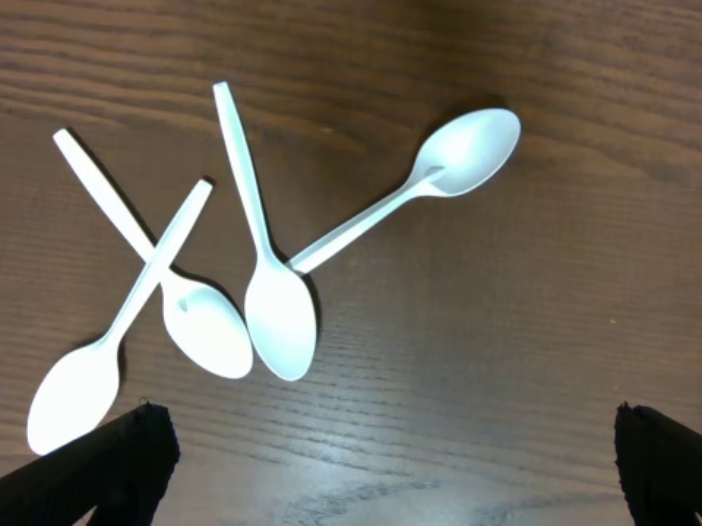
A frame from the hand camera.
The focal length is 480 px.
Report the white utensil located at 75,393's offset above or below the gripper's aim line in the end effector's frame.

10.4 cm down

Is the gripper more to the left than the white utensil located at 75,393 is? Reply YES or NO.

NO

